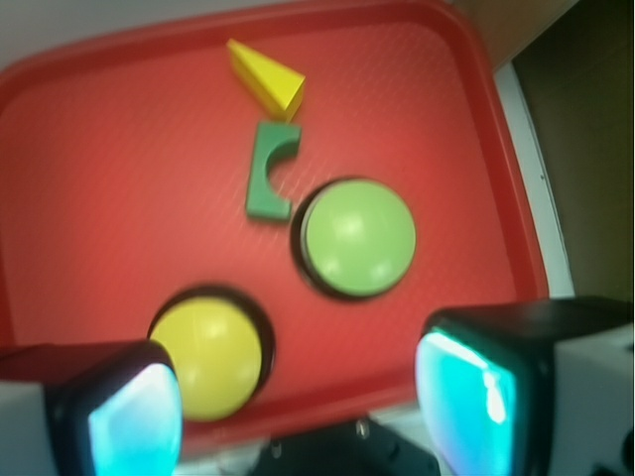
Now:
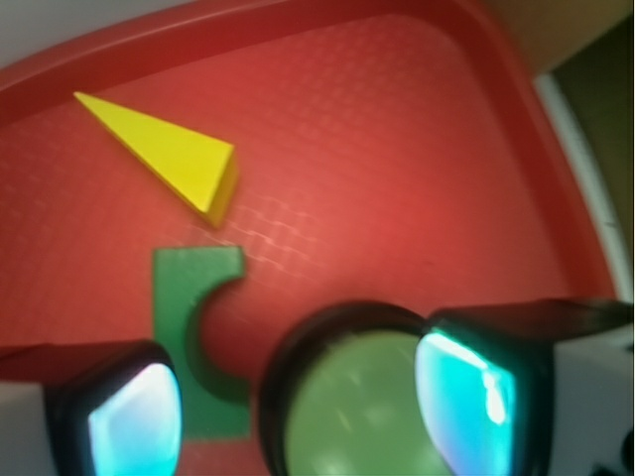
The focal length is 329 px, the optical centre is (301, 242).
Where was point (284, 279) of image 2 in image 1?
[318, 162]
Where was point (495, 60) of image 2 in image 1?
[470, 58]
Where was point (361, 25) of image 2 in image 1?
[388, 27]
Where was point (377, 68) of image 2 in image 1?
[393, 54]
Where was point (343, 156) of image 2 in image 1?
[363, 101]
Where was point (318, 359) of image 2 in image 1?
[330, 187]
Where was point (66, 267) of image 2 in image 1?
[200, 134]
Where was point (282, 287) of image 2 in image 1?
[316, 166]
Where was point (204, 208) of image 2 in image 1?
[286, 106]
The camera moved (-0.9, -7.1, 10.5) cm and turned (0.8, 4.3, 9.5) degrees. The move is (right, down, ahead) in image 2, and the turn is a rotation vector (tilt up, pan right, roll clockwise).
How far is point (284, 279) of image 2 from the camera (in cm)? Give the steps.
In image 1: (318, 162)
Lens distortion: small
With the camera's turn undone = (318, 162) rotated by (-0.8, -4.3, -9.5) degrees = (280, 167)
Shift in y = 167 − 279 = -112 px
Pixels from centre = 167 − 242 = -75 px
Depth = (focal length × move down − pixels from centre × move ahead) / shift = (329 × (-7.1) − (-75) × 10.5) / (-112) = (-2335.9 − (-787.5)) / (-112) = -1548.4 / (-112) = 13.8 cm
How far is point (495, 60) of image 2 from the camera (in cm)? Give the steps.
In image 1: (470, 58)
Lens distortion: too large to triangulate
Depth ≈ 15.8 cm
